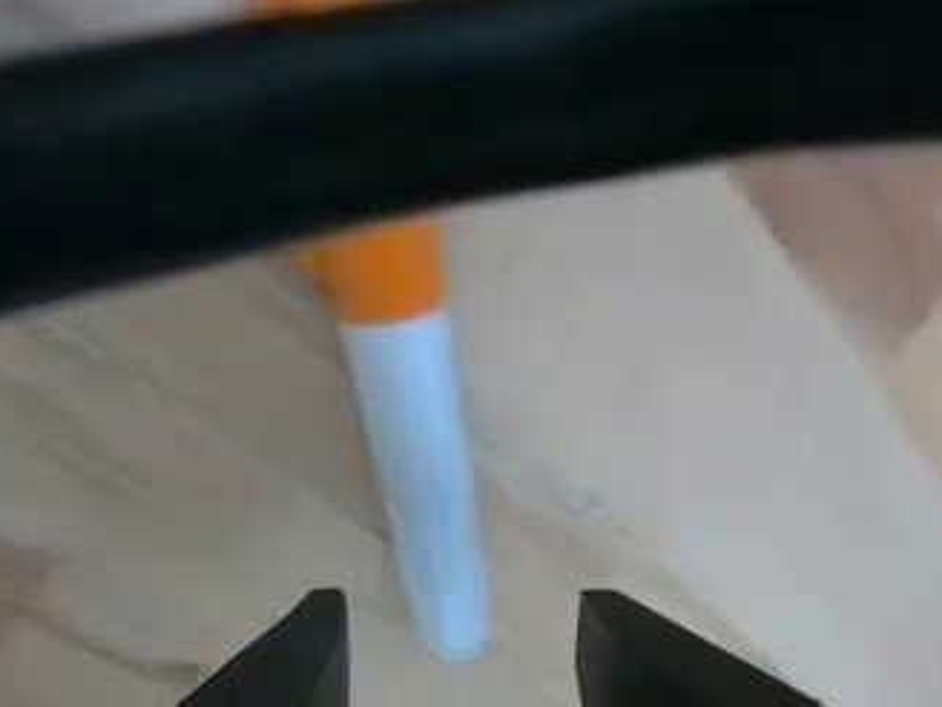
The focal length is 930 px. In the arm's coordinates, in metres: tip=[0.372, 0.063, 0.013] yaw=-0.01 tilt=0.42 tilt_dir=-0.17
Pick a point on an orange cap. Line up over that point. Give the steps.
Orange cap: pixel (386, 271)
Going straight down, the gripper lands at: (423, 585)
Gap right in the picture ≈ -0.006 m
Gap up in the picture ≈ 0.041 m
Picture right, in the arm's axes = (cos(yaw), sin(yaw)) = (cos(-0.01), sin(-0.01)) = (1.000, -0.010)
Picture up, in the arm's axes = (-sin(yaw), cos(yaw)) = (0.010, 1.000)
Move = gap right × picture right + gap up × picture up = -0.006 × (1.000, -0.010) + 0.041 × (0.010, 1.000) = (-0.006, 0.041) m
New position = tip + move = (0.372, 0.063) + (-0.006, 0.041) = (0.366, 0.104) m
Length of the move = √((-0.006)² + 0.041²) = 0.041 m
Lined up to begin with (within 0.02 m)? 0.041 ≥ 0.02, so no
